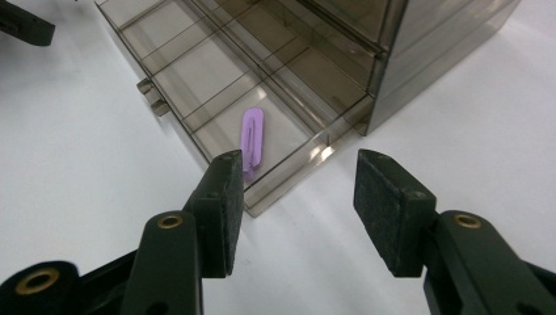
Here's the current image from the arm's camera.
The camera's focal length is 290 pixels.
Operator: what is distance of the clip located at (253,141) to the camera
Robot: 189mm
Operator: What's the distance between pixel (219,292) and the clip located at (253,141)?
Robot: 93mm
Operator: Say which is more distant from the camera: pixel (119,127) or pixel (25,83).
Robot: Pixel (25,83)
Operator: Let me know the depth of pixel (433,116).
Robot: 184mm
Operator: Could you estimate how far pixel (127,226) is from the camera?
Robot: 183mm
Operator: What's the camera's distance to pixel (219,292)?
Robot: 159mm
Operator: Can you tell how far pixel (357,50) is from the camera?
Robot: 136mm
